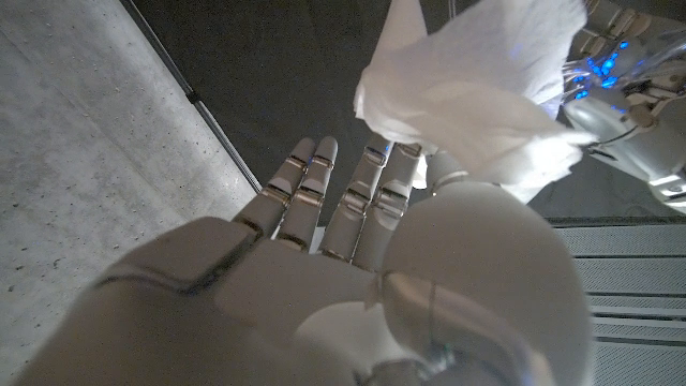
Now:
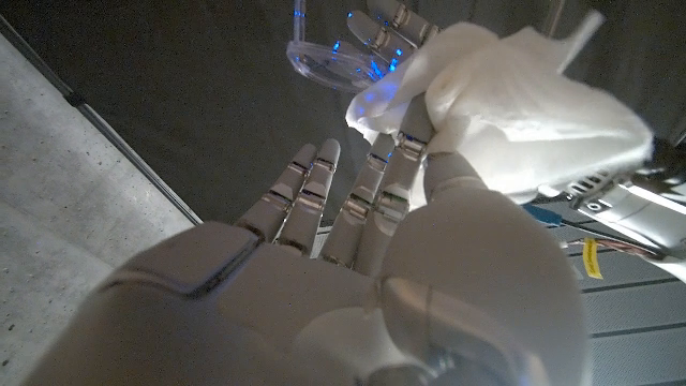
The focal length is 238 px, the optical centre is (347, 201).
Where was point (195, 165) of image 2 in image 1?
[277, 157]
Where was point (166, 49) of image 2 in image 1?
[265, 50]
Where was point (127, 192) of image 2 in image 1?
[222, 178]
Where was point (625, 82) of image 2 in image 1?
out of view
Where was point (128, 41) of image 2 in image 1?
[236, 44]
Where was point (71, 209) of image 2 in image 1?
[184, 189]
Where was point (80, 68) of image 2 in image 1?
[199, 70]
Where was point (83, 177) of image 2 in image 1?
[193, 163]
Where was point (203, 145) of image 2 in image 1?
[285, 138]
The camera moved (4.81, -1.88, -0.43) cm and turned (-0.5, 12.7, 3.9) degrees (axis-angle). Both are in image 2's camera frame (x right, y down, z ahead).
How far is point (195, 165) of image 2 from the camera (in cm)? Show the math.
Same point in image 1: (277, 157)
Lens distortion: small
Without the rotation = (277, 157) rotated by (0.5, -12.7, -3.9) degrees = (211, 158)
Disparity in x = 211 - 195 = 16 px
Pixels from centre = 211 - 347 = -136 px
Depth = (focal length * move right - pixels from centre * move ahead) / disparity = (238 * 4.81 - (-136) * (-0.43)) / 16 = (1144.78 - 58.48) / 16 = 1086.3 / 16 = 67.9 cm
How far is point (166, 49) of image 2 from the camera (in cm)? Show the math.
Same point in image 1: (265, 50)
Lens distortion: small, but non-square pixels can throw off triangulation
Depth ≈ 48.6 cm
